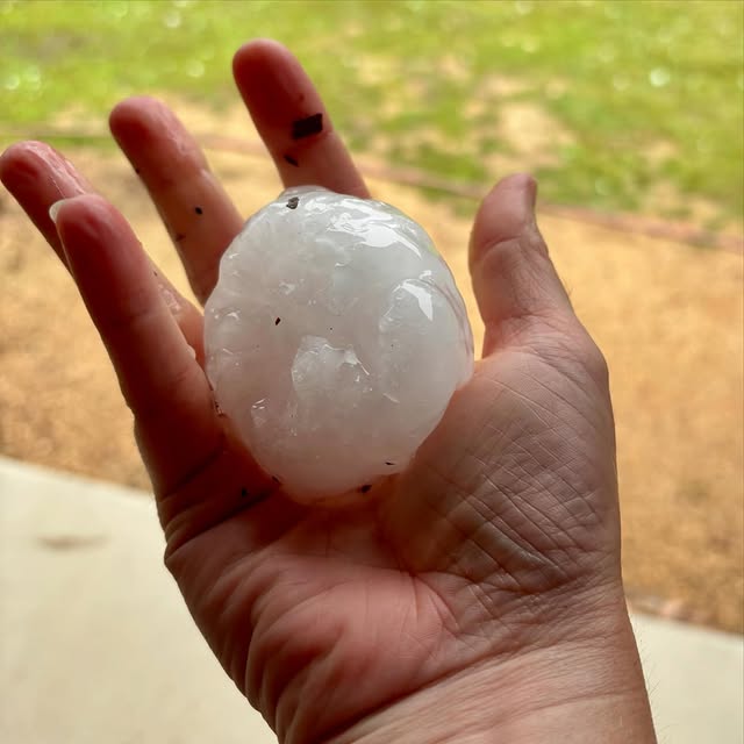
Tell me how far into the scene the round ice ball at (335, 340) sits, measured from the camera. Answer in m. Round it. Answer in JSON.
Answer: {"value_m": 0.30}
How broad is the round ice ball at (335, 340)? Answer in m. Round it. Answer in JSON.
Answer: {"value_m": 0.06}
